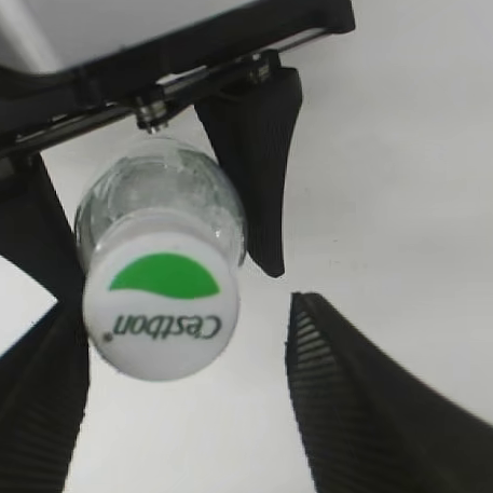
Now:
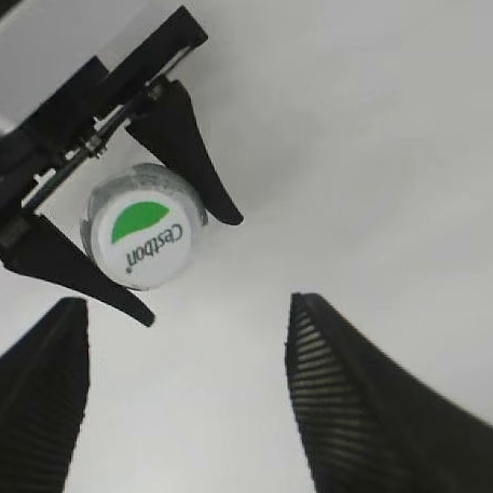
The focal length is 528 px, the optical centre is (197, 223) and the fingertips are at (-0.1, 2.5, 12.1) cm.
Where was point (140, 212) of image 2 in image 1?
[172, 272]
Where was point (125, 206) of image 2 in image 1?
[157, 251]
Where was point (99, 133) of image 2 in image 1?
[165, 94]
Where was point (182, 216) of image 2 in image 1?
[232, 306]
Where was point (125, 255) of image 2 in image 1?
[117, 314]
